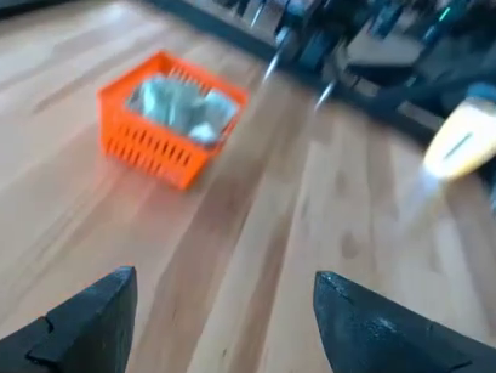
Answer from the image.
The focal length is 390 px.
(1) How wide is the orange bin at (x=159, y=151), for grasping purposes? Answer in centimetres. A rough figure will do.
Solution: 12cm
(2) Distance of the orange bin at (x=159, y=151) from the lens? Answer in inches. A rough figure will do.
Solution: 14in
